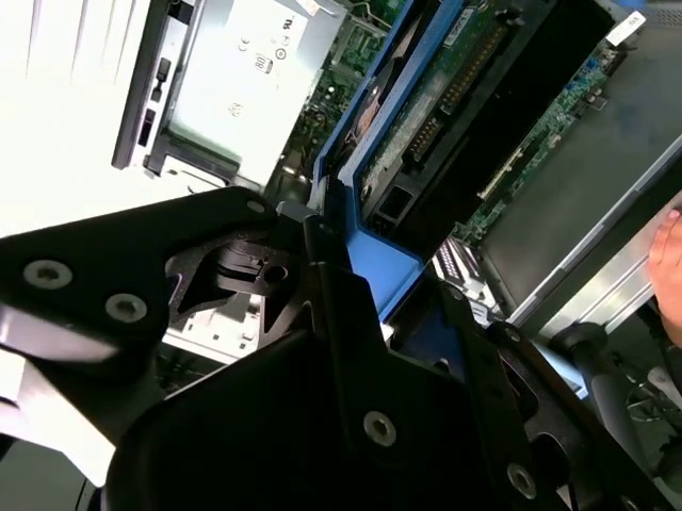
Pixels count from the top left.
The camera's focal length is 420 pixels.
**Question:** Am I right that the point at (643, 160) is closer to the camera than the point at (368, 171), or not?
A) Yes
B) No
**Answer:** B

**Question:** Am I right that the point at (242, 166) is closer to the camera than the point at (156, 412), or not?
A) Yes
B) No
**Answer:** B

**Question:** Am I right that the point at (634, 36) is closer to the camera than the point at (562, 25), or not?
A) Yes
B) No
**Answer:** B

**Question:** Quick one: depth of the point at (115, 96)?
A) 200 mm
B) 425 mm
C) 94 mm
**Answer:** B

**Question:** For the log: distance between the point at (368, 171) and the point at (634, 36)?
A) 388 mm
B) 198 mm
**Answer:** A

